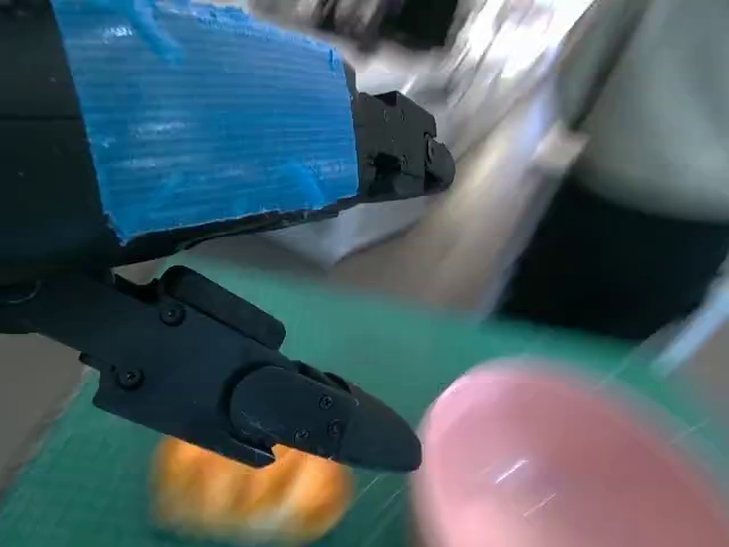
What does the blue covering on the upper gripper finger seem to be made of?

It looks like strips of shiny plastic or cloth-backed tape.

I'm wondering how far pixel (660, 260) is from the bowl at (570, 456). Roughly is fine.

48 centimeters

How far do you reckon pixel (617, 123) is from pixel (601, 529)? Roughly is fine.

54 centimeters

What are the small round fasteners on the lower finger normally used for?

Holding parts together

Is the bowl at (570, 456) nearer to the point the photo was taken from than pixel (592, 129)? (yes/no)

yes

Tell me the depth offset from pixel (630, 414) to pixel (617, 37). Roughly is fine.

27 centimeters

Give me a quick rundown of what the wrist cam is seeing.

A black two-finger gripper with blue tape on one finger is over a green work surface. Below it are a pink round container on the right and a golden-orange ridged item that looks like bread on the left. The background is heavily motion-blurred, with what may be a person at upper right.

